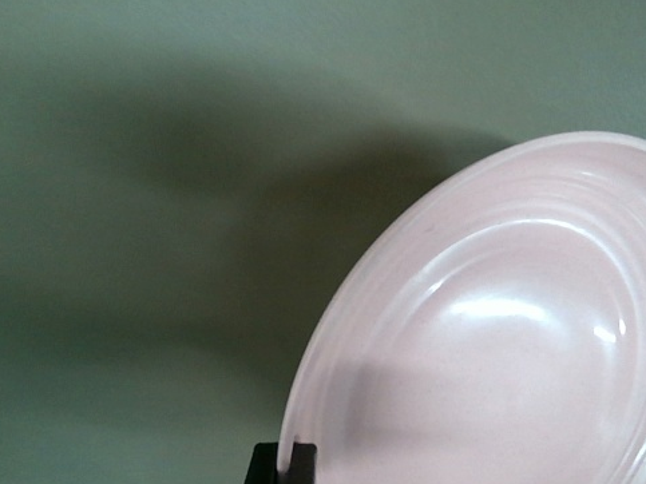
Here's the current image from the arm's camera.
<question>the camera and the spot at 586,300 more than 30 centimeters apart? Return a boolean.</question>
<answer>false</answer>
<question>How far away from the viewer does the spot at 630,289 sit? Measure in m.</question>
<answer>Depth: 0.204 meters.</answer>
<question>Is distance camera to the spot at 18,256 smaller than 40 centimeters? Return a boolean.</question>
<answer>true</answer>
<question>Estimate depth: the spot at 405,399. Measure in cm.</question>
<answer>It's roughly 20.1 centimeters from the lens.</answer>
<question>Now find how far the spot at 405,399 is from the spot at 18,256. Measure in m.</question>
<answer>It comes to 0.182 meters.</answer>
